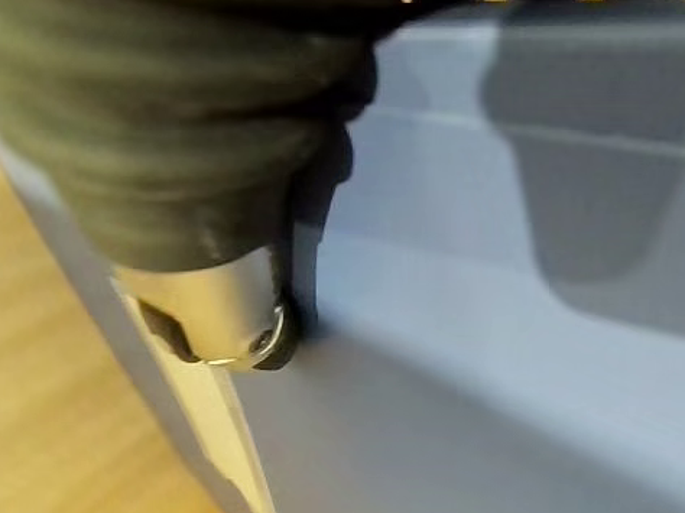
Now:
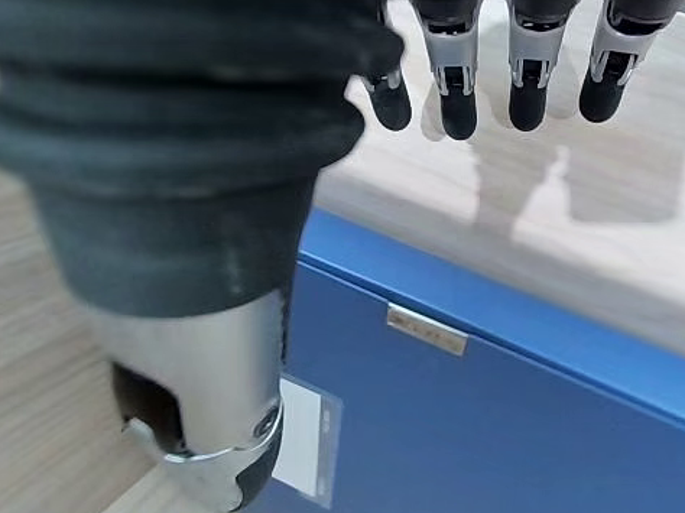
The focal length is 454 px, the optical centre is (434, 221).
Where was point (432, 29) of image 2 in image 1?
moved
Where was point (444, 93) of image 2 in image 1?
moved
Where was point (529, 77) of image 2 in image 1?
moved
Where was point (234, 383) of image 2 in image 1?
on the gripper
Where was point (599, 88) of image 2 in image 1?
moved
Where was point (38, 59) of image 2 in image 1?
on the gripper
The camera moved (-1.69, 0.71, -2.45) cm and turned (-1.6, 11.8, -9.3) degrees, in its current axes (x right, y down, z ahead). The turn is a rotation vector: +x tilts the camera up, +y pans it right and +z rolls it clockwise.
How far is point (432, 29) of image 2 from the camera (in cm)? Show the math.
Match in image 1: it moved, so can't triangulate
Depth by eye ≈ 13.3 cm
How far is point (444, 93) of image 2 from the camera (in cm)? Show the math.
Match in image 1: it moved, so can't triangulate
Depth by eye ≈ 16.8 cm
